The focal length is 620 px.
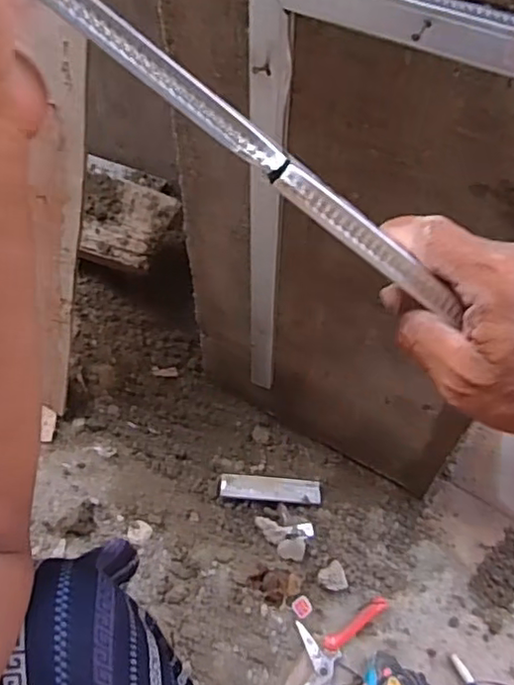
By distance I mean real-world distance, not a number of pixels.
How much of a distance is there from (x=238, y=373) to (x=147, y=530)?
0.794ft

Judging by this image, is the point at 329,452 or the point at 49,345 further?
the point at 329,452

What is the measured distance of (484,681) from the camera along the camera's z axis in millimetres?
772

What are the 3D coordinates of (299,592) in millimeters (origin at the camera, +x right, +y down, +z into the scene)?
(54, 321, 803)

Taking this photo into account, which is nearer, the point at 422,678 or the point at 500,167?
the point at 500,167

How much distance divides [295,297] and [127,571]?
1.070ft

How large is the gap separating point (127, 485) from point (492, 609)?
19.70 inches

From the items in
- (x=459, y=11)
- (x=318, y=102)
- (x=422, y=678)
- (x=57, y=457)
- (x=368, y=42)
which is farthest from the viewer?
(x=57, y=457)

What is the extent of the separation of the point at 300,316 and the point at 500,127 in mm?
325

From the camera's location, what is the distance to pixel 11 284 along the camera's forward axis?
299 millimetres

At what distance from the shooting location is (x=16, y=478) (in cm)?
34.6

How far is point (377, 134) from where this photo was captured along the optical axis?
469 millimetres

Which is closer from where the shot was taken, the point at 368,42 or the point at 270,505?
the point at 368,42

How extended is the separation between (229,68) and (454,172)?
0.629 ft

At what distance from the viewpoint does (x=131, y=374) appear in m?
0.912

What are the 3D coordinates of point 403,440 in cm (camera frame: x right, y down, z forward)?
(18.6, 12.5, 80.0)

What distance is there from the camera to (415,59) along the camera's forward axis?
413 mm

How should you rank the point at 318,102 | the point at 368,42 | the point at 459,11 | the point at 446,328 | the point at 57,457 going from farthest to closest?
the point at 57,457
the point at 318,102
the point at 368,42
the point at 459,11
the point at 446,328

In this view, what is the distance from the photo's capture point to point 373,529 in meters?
0.854

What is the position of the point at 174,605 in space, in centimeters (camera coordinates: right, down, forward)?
(-10.1, 32.2, 76.1)

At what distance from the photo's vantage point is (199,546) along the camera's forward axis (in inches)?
31.67

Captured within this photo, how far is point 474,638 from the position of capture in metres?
0.798

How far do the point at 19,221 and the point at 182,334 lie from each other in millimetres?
698
